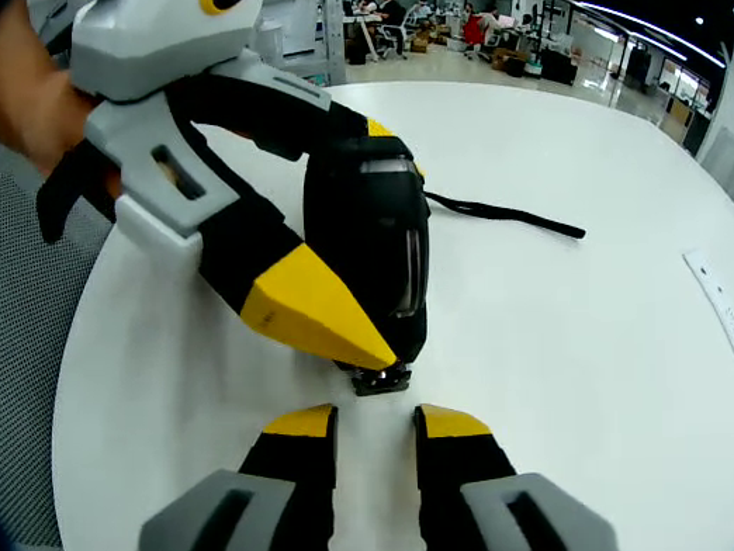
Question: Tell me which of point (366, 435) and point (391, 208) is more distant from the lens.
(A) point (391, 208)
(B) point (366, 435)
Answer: (B)

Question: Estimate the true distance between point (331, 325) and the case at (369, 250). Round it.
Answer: 3 centimetres

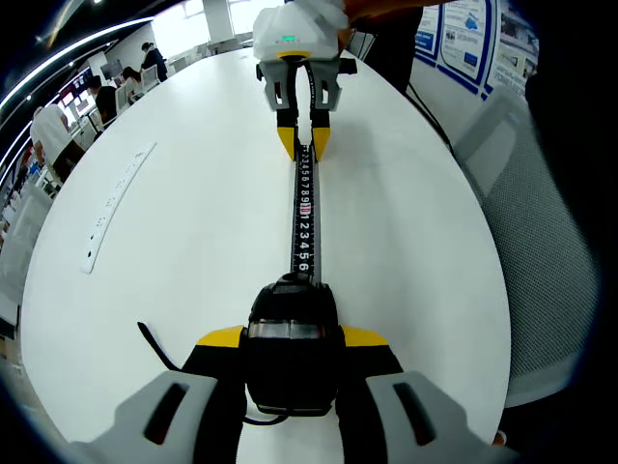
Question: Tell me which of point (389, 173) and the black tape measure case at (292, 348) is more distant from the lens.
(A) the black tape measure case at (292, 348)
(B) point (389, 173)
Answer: (B)

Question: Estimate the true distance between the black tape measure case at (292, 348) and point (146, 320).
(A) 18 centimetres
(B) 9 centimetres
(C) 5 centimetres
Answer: (A)

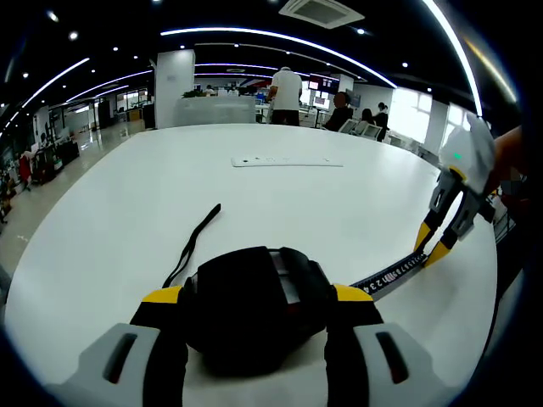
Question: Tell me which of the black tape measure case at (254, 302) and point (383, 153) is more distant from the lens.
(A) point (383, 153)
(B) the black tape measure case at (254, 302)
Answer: (A)

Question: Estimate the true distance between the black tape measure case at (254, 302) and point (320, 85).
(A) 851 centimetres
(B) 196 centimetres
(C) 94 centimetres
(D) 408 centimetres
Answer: (D)

